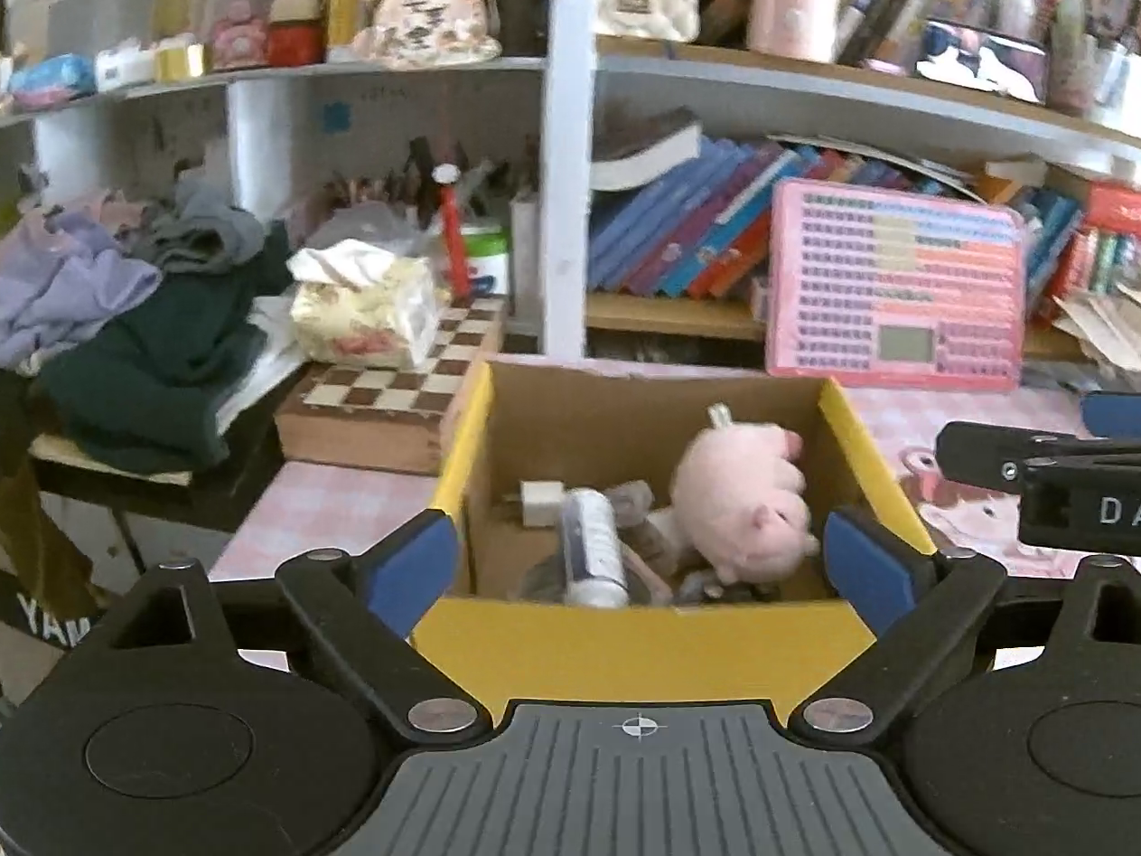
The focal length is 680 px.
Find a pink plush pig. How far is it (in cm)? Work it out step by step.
Pixel: (738, 503)
Opposite edges: (672, 505), (803, 485)
Size in pixels = sqrt((803 - 672)^2 + (505 - 485)^2) = 133 px
True size ≈ 7.8 cm
Depth = focal length * true size / size in pixels = 680 * 7.8 / 133 = 39.9 cm
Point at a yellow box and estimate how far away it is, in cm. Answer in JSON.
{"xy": [537, 422], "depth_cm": 46.0}
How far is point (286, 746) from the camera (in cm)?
5.0
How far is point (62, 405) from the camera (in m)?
0.425
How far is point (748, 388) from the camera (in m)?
0.456
